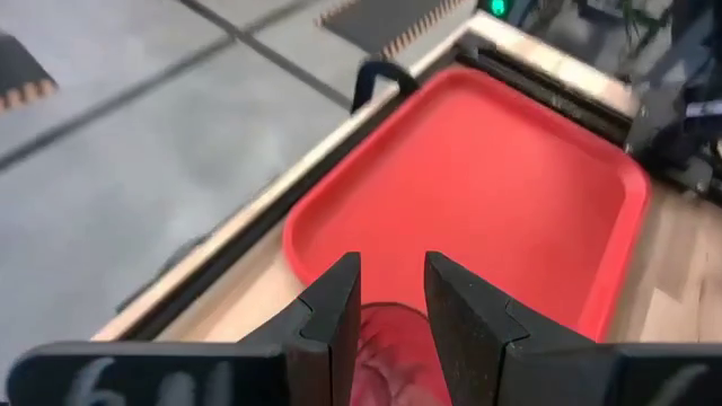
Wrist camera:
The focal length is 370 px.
is pixel (211, 204) closer than 270cm to the camera
True or false? Answer: True.
what's the gap in depth from pixel (511, 62) to pixel (181, 50) Answer: 119.9cm.
What's the camera depth reading for pixel (494, 223)? Answer: 47.3cm, roughly.
I need to know if pixel (671, 165) is closer than 30cm to the camera. True or false? Answer: False.
Measure pixel (671, 165) to pixel (211, 204), straight line. Answer: About 132.6cm, straight-line.
Estimate depth: pixel (47, 294). Answer: Its depth is about 113.1cm.
Camera-to-pixel (364, 54) range? Answer: It's 199.9cm away.
Pixel (494, 223) and pixel (181, 50): distance? Answer: Roughly 194.0cm in a straight line.
